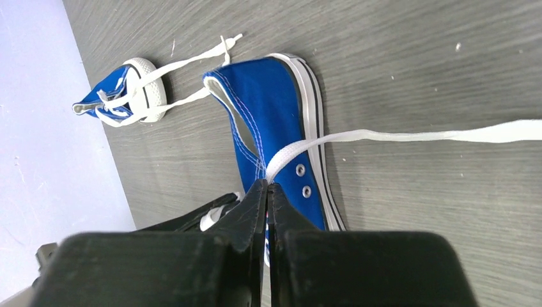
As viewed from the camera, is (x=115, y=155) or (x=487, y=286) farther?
(x=115, y=155)

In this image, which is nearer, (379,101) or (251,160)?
(379,101)

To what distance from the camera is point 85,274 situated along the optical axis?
0.103 ft

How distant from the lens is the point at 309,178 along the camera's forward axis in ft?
0.67

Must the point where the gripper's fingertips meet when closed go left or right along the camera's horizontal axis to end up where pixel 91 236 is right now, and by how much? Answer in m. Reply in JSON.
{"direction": "left", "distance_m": 0.020}

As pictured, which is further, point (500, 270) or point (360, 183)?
point (360, 183)

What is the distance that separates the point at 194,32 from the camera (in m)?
0.31

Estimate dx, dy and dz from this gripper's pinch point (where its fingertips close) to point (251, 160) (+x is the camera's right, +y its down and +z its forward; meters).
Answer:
(-0.014, -0.012, 0.077)

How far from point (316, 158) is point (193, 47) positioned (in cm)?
20.3

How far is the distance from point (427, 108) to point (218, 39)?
8.23 inches

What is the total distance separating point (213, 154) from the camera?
0.35 m

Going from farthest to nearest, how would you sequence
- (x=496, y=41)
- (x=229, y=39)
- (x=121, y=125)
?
(x=121, y=125), (x=229, y=39), (x=496, y=41)

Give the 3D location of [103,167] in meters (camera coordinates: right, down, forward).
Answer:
(-0.447, 0.036, 0.724)

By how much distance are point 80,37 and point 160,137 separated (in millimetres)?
353

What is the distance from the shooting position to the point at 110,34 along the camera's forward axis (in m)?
0.47

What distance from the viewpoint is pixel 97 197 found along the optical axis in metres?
0.71

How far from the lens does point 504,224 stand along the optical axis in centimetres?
15.6

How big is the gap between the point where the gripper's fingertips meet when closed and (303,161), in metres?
0.06

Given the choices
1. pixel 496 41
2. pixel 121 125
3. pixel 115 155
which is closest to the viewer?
pixel 496 41

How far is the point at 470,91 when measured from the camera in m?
0.15

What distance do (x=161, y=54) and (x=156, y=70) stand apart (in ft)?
0.17

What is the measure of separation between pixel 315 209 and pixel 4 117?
28.89 inches

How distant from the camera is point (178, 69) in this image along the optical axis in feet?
1.15

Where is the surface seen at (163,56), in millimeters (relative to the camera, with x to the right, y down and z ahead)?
(-147, -131, 369)

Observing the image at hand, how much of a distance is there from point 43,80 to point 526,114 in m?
0.84

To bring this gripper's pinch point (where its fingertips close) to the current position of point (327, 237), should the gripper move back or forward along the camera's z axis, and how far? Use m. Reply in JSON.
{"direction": "back", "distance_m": 0.115}

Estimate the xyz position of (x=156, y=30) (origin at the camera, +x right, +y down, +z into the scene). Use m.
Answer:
(-0.154, -0.164, 0.363)
